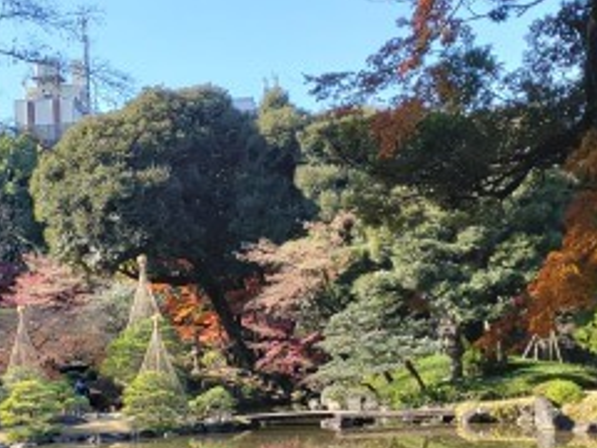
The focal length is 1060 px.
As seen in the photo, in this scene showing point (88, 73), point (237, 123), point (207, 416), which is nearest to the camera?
point (88, 73)

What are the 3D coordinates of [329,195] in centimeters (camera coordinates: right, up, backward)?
(49, 49, -1827)

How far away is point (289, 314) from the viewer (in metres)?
18.2

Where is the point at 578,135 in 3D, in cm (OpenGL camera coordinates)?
(122, 39, -493)

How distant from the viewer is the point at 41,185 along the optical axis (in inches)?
769

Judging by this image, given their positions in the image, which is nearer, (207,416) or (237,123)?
(207,416)

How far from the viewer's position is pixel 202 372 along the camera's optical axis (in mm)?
18995

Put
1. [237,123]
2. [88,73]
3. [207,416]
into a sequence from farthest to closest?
[237,123]
[207,416]
[88,73]

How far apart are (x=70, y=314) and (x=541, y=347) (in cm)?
811

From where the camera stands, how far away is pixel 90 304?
18.9 metres

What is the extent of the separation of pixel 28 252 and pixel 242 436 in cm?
796

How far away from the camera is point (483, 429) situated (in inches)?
612

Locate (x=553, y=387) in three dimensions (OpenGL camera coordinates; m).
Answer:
(3.60, -2.34, -15.96)

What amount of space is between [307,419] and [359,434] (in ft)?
6.24

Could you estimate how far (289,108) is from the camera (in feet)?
65.8

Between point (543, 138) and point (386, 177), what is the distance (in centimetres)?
72

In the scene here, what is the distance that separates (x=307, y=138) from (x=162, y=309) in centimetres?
1411

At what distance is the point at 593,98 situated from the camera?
491 cm

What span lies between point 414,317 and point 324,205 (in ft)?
8.22

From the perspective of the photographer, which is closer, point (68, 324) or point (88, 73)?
point (88, 73)

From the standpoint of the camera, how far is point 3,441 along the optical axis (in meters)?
15.0

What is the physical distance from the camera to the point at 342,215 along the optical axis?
1797cm

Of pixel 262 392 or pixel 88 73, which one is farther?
pixel 262 392
